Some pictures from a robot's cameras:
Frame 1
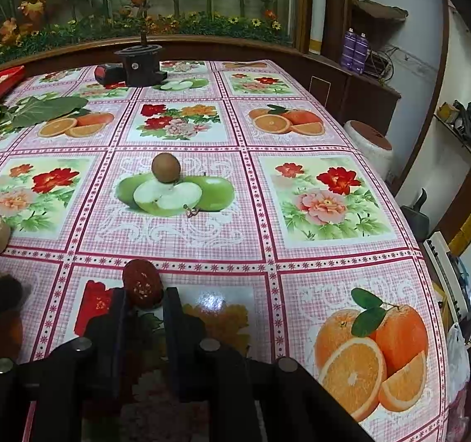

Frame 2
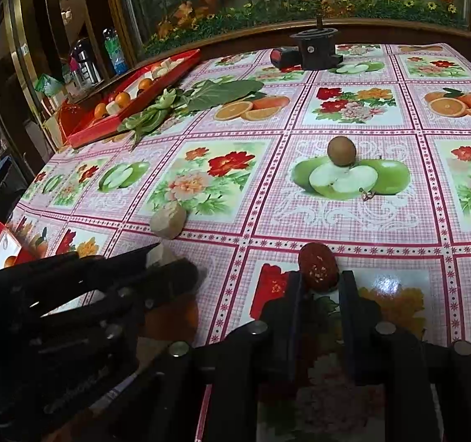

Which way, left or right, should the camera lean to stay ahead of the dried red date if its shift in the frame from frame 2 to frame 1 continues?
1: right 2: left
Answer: 2
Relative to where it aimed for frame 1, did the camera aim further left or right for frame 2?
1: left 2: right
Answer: 1
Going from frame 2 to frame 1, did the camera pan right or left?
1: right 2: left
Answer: 1
